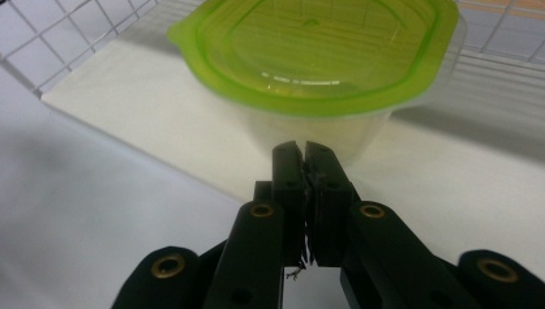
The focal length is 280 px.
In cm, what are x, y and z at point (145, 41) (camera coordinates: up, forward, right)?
(9.1, 22.6, -10.2)

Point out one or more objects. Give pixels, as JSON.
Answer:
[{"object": "lime-green lid", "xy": [316, 69]}]

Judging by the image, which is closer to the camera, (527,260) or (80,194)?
(527,260)

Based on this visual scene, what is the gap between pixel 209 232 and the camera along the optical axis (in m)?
0.148

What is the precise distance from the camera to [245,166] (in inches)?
5.97

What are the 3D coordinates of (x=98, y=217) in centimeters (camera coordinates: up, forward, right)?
(-3.6, 16.0, -9.9)

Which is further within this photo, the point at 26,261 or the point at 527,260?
the point at 26,261

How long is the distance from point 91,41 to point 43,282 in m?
0.218

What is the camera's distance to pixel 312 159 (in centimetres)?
9.5

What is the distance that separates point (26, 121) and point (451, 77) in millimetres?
296

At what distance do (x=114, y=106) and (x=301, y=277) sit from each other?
0.160m

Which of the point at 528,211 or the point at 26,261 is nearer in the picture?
the point at 528,211

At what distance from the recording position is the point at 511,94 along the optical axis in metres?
0.158

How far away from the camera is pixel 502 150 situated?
14.0cm

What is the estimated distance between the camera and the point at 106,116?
18.4 cm

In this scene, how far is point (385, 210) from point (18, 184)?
0.218 m

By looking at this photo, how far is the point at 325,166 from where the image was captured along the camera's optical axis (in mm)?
90

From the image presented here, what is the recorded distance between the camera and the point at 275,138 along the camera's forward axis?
0.158 metres
